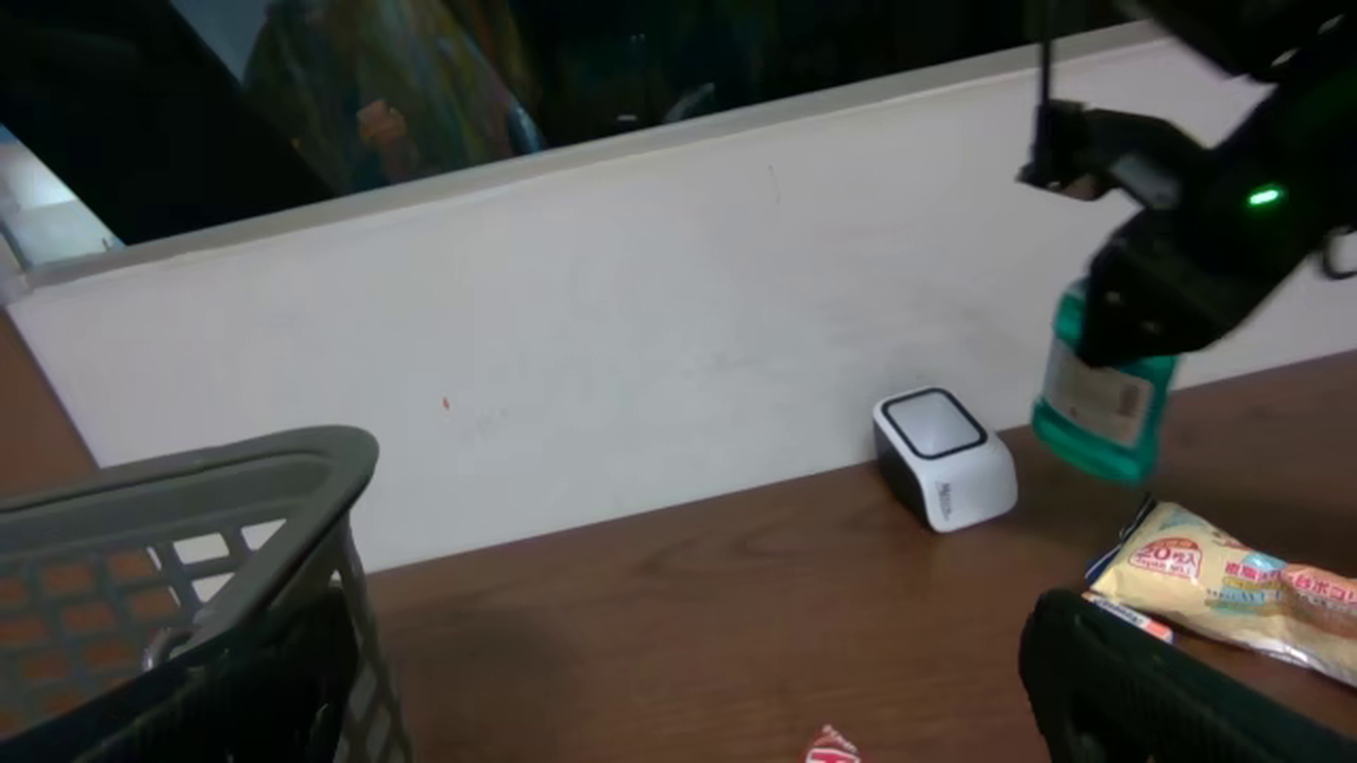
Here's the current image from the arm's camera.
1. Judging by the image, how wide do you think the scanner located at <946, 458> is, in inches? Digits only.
4.4
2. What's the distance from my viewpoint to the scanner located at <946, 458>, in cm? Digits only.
58.7
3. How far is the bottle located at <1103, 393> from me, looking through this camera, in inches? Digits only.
15.0
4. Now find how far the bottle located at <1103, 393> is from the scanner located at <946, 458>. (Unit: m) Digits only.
0.216
